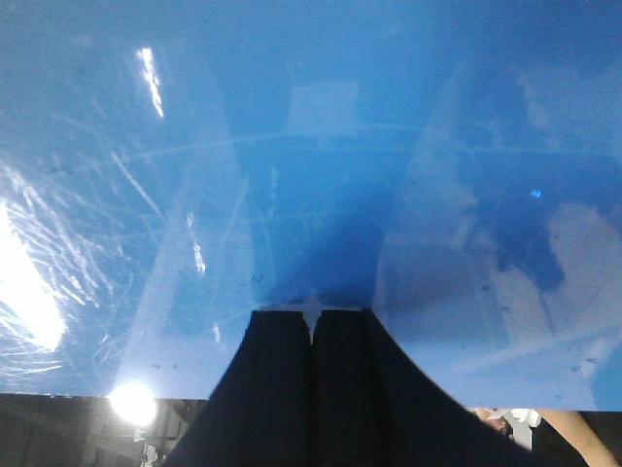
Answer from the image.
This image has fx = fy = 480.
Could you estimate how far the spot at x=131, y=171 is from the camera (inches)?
3.2
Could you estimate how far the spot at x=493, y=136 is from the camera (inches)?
3.0
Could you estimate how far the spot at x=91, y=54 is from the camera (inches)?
2.6
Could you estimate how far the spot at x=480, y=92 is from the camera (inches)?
2.7
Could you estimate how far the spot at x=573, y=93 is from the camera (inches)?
2.7
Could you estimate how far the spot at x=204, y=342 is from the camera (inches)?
5.1
